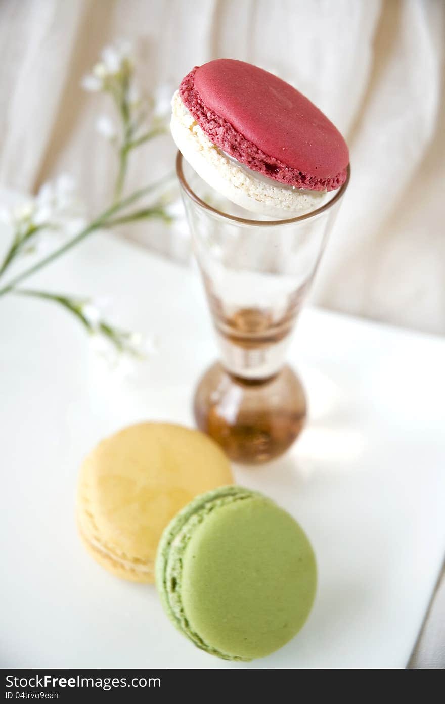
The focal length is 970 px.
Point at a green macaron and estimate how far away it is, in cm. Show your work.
Location: (235, 573)
Endpoints: (207, 493), (265, 655)
Apparent span = sqrt((265 - 207)^2 + (655 - 493)^2) = 172 px
Real span ≈ 4.7 cm
Depth = focal length * real span / apparent span = 970 * 4.7 / 172 = 26.5 cm
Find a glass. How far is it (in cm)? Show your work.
Location: (252, 315)
Endpoints: (250, 212), (254, 463)
Apparent span = sqrt((254 - 250)^2 + (463 - 212)^2) = 251 px
Real span ≈ 7.7 cm
Depth = focal length * real span / apparent span = 970 * 7.7 / 251 = 29.8 cm
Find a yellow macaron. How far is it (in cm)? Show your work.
Location: (143, 491)
Endpoints: (91, 553), (192, 431)
Apparent span = sqrt((192 - 91)^2 + (553 - 431)^2) = 158 px
Real span ≈ 4.7 cm
Depth = focal length * real span / apparent span = 970 * 4.7 / 158 = 28.9 cm
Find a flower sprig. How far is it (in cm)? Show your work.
Location: (125, 106)
Endpoints: (114, 47), (120, 196)
Apparent span = sqrt((120 - 114)^2 + (196 - 47)^2) = 149 px
Real span ≈ 5.8 cm
Depth = focal length * real span / apparent span = 970 * 5.8 / 149 = 37.8 cm
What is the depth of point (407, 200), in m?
0.395
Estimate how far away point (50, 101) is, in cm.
39.1
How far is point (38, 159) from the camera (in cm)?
39.9
